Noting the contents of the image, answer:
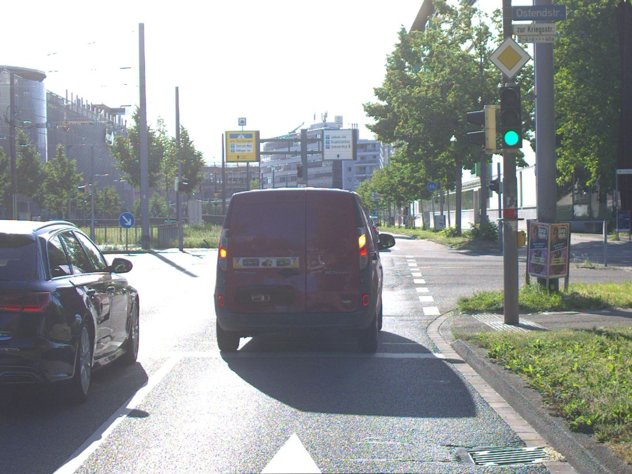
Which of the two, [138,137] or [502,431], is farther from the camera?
[138,137]

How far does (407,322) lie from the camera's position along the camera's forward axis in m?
19.1

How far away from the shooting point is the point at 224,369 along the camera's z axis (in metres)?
13.3

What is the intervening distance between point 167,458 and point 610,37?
6600cm

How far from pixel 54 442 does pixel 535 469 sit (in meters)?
3.11

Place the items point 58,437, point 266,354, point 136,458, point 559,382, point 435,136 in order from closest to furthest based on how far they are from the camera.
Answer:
point 136,458 < point 58,437 < point 559,382 < point 266,354 < point 435,136

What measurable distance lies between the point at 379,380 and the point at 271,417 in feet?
8.46

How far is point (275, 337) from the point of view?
48.3 feet

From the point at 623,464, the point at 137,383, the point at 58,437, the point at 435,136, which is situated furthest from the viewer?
the point at 435,136

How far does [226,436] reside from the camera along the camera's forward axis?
9302 mm

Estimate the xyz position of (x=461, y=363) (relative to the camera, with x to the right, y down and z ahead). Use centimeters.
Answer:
(151, 130, 1403)

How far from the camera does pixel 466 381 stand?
40.8 ft

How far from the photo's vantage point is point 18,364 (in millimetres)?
9108

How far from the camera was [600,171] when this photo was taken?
77.3 metres

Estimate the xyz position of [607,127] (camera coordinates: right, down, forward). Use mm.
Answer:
(14286, -5334, 66201)

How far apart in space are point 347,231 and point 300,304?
89 centimetres

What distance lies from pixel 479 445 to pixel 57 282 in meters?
3.30

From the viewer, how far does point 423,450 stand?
877 cm

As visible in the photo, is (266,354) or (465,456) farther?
(266,354)

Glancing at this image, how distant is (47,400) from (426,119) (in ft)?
163

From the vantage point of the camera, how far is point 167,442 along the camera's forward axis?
9.00 metres

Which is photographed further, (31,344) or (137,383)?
(137,383)

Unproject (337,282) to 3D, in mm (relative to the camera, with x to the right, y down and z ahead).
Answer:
(218, 459, 13857)
